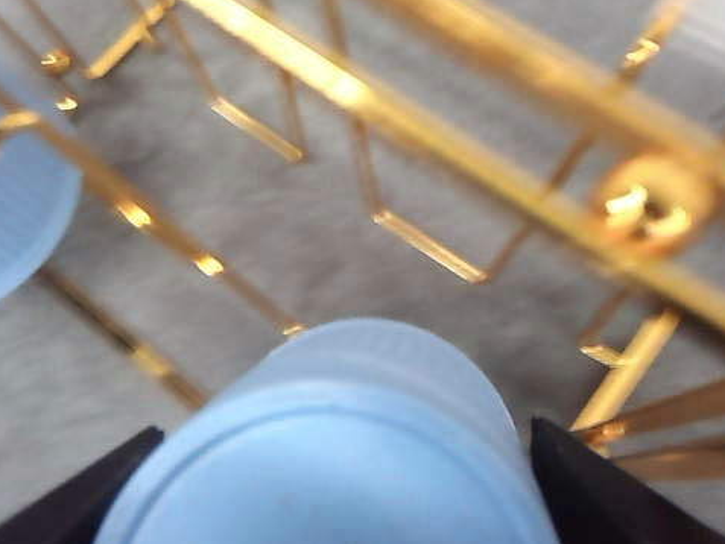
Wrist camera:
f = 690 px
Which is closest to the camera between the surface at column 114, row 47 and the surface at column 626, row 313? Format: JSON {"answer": "surface at column 626, row 313"}
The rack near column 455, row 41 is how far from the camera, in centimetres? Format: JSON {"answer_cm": 25.4}
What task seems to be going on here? Moving a cup at a rack
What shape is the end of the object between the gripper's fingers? Round
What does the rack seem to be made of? It seems to be made of shiny metal wire.
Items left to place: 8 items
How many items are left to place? There are 8 items left to place.
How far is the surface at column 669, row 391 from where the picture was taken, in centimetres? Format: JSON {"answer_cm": 21.8}
